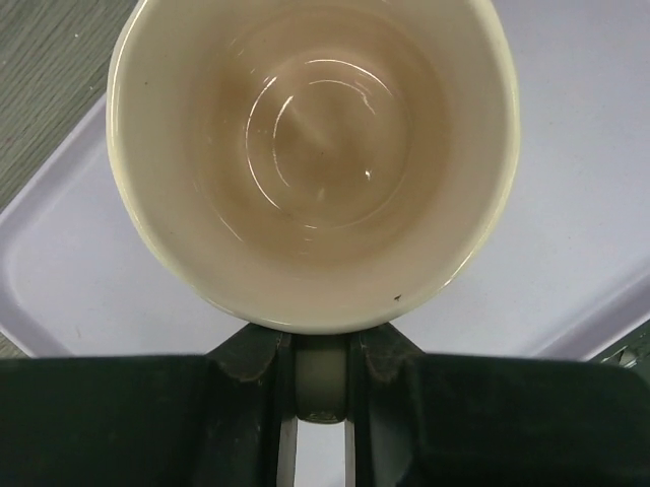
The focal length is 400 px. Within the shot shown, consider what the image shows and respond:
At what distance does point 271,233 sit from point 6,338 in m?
0.172

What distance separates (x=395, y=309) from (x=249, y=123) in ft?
0.277

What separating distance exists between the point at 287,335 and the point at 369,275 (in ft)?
0.089

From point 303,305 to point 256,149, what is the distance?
0.224ft

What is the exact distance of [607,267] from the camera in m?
0.175

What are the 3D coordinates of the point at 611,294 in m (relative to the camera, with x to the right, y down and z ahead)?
(0.130, 0.022, 0.178)

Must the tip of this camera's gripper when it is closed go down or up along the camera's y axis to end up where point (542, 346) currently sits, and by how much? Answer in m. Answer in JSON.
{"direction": "down", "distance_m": 0.031}

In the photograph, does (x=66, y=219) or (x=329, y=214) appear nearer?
(x=329, y=214)

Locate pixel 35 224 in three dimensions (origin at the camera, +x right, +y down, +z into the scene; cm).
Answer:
(-13.5, -1.0, 18.4)

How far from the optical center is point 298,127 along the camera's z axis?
0.144m

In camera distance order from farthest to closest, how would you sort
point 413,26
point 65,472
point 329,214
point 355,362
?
point 329,214 → point 413,26 → point 355,362 → point 65,472

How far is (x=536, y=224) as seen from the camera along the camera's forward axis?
0.566 ft

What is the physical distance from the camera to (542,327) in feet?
0.602

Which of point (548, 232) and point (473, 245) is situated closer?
point (473, 245)

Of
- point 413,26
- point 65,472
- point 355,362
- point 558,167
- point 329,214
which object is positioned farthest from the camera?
point 558,167

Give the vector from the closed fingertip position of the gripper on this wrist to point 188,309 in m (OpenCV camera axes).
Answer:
(-0.064, 0.014, 0.041)

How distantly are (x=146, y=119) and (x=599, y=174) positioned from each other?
6.86 inches

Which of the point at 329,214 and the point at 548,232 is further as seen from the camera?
the point at 548,232

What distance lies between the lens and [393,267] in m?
0.104

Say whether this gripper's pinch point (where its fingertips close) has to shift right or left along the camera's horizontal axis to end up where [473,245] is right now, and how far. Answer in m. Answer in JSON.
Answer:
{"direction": "right", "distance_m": 0.035}

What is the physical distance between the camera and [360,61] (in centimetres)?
13.3

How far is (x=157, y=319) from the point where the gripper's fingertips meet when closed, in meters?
0.092

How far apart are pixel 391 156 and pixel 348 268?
50 mm

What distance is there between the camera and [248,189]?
5.39 inches

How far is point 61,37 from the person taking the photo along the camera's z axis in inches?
6.56

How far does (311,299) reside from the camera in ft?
0.327

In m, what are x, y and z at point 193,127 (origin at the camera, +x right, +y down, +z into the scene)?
(-0.038, -0.034, 0.114)
